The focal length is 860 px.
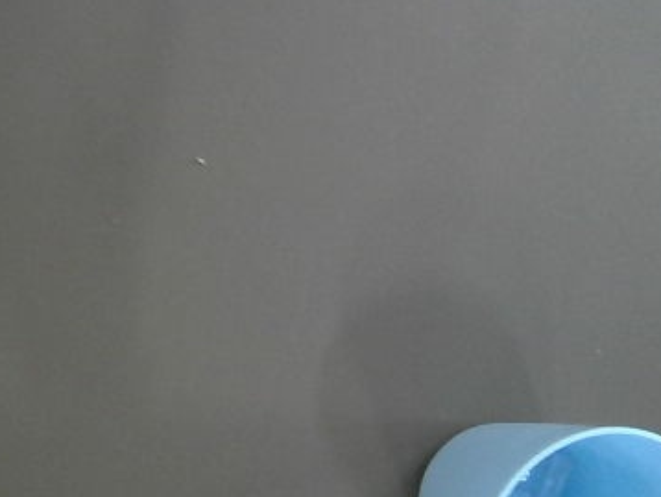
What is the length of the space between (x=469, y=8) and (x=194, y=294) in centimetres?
14.7

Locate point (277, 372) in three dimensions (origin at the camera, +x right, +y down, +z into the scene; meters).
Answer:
(-0.019, 0.044, 0.301)

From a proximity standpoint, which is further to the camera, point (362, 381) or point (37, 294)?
point (362, 381)

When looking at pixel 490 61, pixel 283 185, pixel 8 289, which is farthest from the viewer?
pixel 490 61

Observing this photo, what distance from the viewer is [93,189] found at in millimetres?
292

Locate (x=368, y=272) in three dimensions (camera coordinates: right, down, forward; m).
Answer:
(0.014, 0.009, 0.311)

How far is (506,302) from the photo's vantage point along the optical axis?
0.322m

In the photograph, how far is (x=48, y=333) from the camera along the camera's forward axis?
28.5cm

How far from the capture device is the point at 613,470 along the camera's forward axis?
282mm

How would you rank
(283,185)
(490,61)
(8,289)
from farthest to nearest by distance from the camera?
1. (490,61)
2. (283,185)
3. (8,289)

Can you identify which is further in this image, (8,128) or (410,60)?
(410,60)

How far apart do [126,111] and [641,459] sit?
7.88 inches

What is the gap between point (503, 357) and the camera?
320mm

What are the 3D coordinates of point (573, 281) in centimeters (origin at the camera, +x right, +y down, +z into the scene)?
(9.1, 1.3, 32.8)

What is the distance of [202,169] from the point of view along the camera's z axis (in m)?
0.300

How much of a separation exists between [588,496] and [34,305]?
0.200 meters

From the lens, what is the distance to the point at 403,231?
315 mm

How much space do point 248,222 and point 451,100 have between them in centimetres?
8.8

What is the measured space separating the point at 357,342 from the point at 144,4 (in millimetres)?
141

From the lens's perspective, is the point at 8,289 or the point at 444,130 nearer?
the point at 8,289

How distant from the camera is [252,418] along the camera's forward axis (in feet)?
0.978

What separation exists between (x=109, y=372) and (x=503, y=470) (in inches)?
5.25

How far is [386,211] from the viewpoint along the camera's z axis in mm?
314
